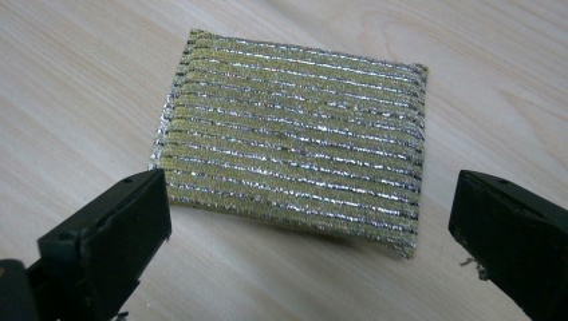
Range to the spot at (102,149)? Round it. Around 6 inches.
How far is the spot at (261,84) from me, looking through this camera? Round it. It's roughly 6 inches from the lens.
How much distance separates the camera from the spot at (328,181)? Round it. Maybe 5 inches.
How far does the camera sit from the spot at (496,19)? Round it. I'd say 6 inches.
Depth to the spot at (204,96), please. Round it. It's about 5 inches away.
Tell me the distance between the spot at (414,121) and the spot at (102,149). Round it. It's about 6 inches.
